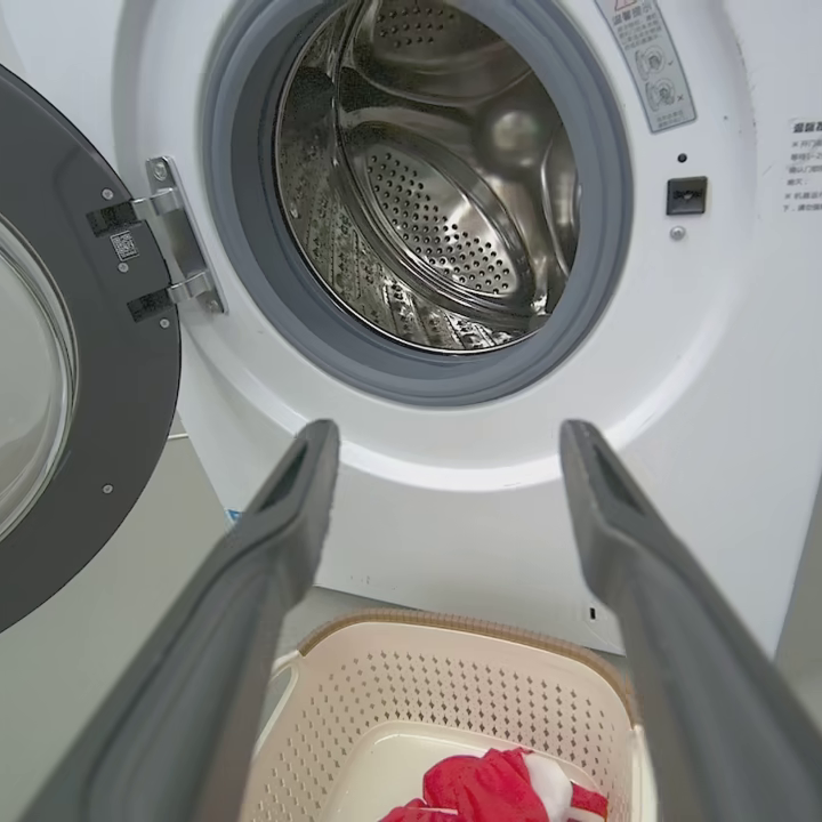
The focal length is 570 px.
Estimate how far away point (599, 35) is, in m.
0.317
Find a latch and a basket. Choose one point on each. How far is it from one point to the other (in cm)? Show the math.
Latch: pixel (161, 209), depth ≈ 47.9 cm
Basket: pixel (420, 688), depth ≈ 55.9 cm
Difference in the image plane ≈ 49.9 cm
Depth difference = 55.9 − 47.9 = 8.0 cm
Distance = √(difference in the image plane² + depth difference²) = √(49.9² + 8.0²) = 50.5 cm
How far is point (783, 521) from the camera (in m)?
0.427
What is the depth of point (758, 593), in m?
0.475
